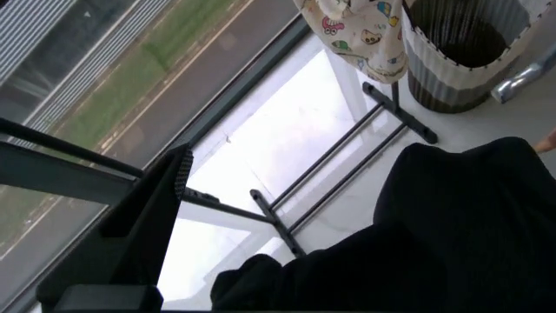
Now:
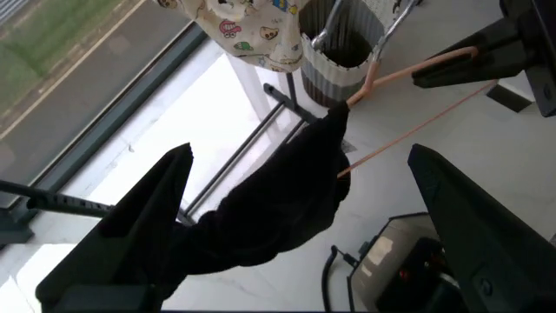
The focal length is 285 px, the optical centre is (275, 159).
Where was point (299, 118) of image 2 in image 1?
[399, 122]
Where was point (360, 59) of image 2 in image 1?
[490, 57]
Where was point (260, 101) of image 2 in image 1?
[356, 100]
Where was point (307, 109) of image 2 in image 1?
[411, 112]
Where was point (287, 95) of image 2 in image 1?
[389, 96]
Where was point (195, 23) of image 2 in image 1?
[298, 19]
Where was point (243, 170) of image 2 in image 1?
[332, 170]
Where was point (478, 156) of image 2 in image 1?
out of view
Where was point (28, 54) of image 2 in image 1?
[158, 51]
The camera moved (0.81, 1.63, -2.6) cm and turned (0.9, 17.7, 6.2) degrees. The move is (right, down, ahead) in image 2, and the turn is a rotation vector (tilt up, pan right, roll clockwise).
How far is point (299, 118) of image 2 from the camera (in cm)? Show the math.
Same point in image 1: (399, 122)
Lens distortion: small
Corrected for the turn = (399, 122) rotated by (-0.9, -17.7, -6.2) degrees = (300, 122)
Parallax in y = 122 - 118 = 4 px, too small to triangulate
Estimated depth ≈ 125.5 cm
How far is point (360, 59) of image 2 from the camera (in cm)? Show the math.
Same point in image 1: (490, 57)
Lens distortion: small
Corrected for the turn = (490, 57) rotated by (-0.9, -17.7, -6.2) degrees = (365, 62)
Parallax in x = 365 - 360 = 5 px, too small to triangulate
Estimated depth ≈ 124.9 cm
